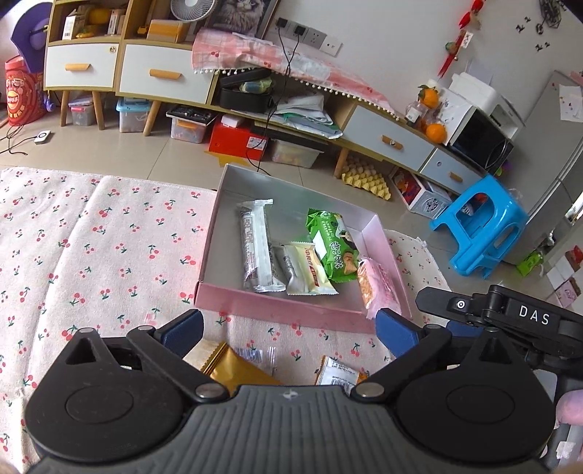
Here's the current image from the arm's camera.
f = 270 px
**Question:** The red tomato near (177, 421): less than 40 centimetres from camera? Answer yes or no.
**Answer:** I don't see a red tomato.

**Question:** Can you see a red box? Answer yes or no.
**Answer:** Yes.

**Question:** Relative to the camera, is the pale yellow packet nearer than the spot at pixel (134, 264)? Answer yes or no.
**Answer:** No.

